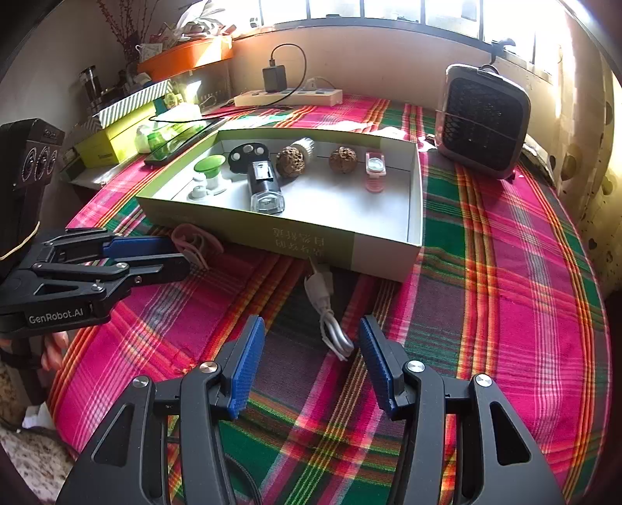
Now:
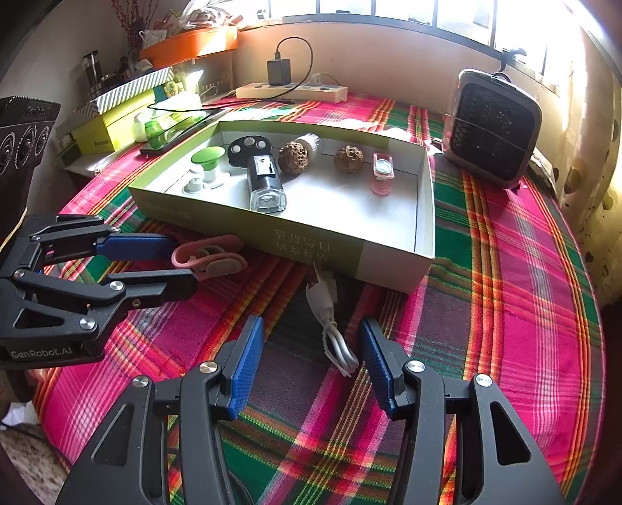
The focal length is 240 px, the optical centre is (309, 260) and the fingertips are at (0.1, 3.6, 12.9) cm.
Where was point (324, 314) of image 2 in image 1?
[320, 303]
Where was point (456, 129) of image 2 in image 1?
[447, 123]
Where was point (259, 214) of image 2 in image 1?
[259, 215]
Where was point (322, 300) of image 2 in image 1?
[318, 290]
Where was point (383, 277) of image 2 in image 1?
[377, 268]
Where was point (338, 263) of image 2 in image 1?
[333, 257]
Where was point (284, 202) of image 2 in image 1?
[282, 203]
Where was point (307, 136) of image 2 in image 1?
[302, 141]
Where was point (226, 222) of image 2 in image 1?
[229, 224]
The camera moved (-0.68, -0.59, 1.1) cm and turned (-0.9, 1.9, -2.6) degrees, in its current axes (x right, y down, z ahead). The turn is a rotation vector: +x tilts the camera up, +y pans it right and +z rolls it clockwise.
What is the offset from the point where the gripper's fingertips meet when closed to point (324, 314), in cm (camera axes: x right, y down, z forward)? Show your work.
Match in image 1: (320, 303)
Lens distortion: small
With the camera's turn undone = (320, 303) rotated by (0.9, -1.9, 2.6) degrees = (310, 299)
Parallax in y = 299 − 314 = -15 px
Pixels from centre = 299 − 260 = 39 px
Depth = (focal length × move down − pixels from centre × move ahead) ÷ parallax = (240 × (-0.59) − 39 × 1.1) ÷ (-15) = (-141.6 − 42.9) ÷ (-15) = -184.5 ÷ (-15) = 12.3 cm
Right of the camera = (x − centre x) × depth ÷ focal length = (324 − 309) × 12.3 ÷ 240 = 0.8 cm
Down from the camera = (y − centre y) × depth ÷ focal length = (314 − 260) × 12.3 ÷ 240 = 2.8 cm
Offset = (right, down, depth) − fingertips = (0.8, 2.8, 12.3) − (0.1, 3.6, 12.9) = (0.7, -0.8, -0.6) cm
Would closing now pinch that exact spot? yes
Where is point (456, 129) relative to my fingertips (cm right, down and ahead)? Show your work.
Match in image 1: (447, 123)
Lens distortion: too large to triangulate
Depth ≈ 21.0 cm
Right of the camera ≈ 17.2 cm
Down from the camera ≈ -15.4 cm
Offset = (right, down, depth) − fingertips = (17.2, -15.4, 21.0) − (0.1, 3.6, 12.9) = (17.1, -19.0, 8.1) cm
Would closing now pinch that exact spot? no
